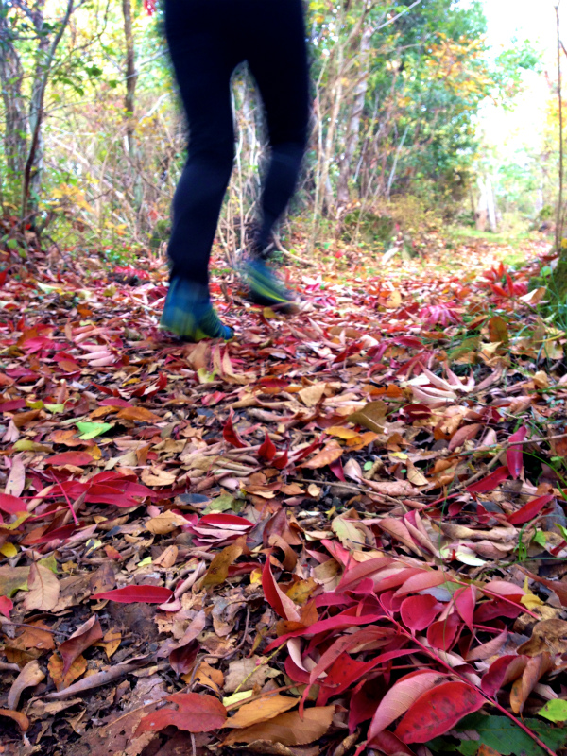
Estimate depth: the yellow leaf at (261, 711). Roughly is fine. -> Relative to the camera, the yellow leaf at (261, 711) sits at a depth of 0.48 m.
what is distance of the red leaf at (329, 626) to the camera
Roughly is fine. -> The range from the camera to the red leaf at (329, 626) is 0.52 m.
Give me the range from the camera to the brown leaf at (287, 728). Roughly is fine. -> The brown leaf at (287, 728) lies at roughly 0.47 m from the camera.
